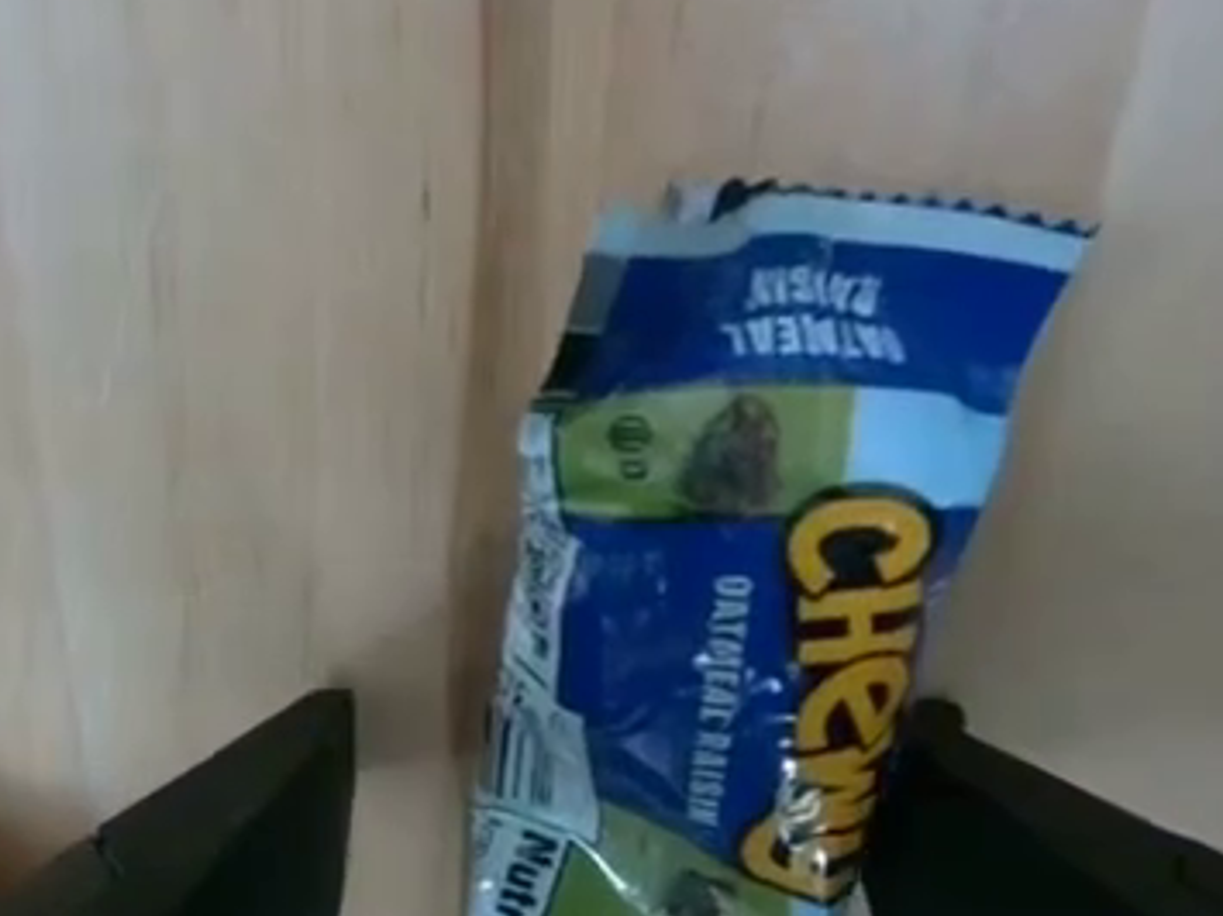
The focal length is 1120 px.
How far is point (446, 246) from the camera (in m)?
0.087
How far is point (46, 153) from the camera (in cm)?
8.5
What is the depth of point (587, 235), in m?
0.086
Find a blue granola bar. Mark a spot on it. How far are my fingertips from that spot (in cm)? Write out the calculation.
Where the fingertips would meet: pixel (602, 743), depth ≈ 11.0 cm
Blue granola bar: pixel (749, 659), depth ≈ 8.1 cm
Ahead = object depth - fingertip depth = 8.1 - 11.0 = -2.9 cm
Right of the fingertips ≈ 0.8 cm
Down from the fingertips ≈ -1.1 cm
Distance = √(ahead² + right² + down²) = √((-2.9)² + 0.8² + (-1.1)²) = 3.2 cm
